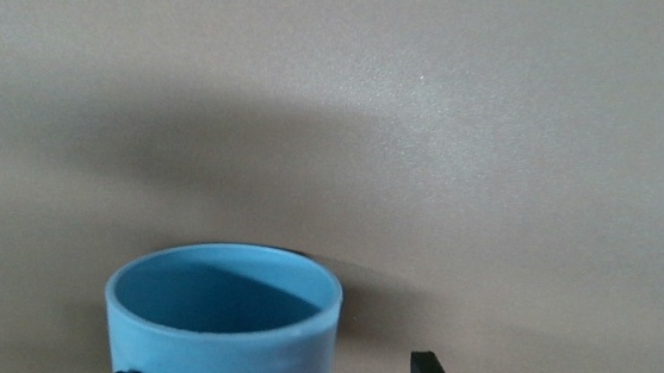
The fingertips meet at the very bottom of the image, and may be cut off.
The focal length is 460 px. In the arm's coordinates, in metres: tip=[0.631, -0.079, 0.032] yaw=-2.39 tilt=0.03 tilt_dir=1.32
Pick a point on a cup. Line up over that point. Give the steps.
Cup: pixel (219, 360)
Spot straight below the gripper: (276, 363)
Offset right in the image: about -0.014 m
Offset up in the image: about 0.016 m
Image right, in the arm's axes = (cos(yaw), sin(yaw)) = (cos(-2.39), sin(-2.39)) = (-0.731, -0.683)
Image up, in the arm's axes = (-sin(yaw), cos(yaw)) = (0.683, -0.731)
Move = offset right * image right + offset up * image up = -0.014 * (-0.731, -0.683) + 0.016 * (0.683, -0.731) = (0.021, -0.002) m
New position = tip + move = (0.631, -0.079) + (0.021, -0.002) = (0.652, -0.081) m
Length of the move = sqrt(0.021^2 + (-0.002)^2) = 0.021 m
Lined up already (within 0.02 m)? 0.021 >= 0.02, so no
